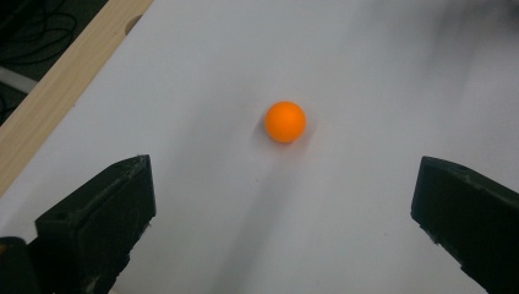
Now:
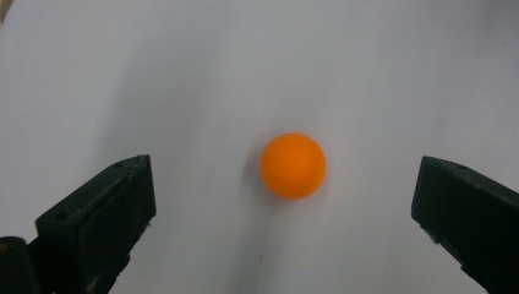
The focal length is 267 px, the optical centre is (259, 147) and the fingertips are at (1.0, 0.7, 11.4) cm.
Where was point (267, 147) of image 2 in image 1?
[268, 111]
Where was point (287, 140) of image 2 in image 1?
[280, 106]
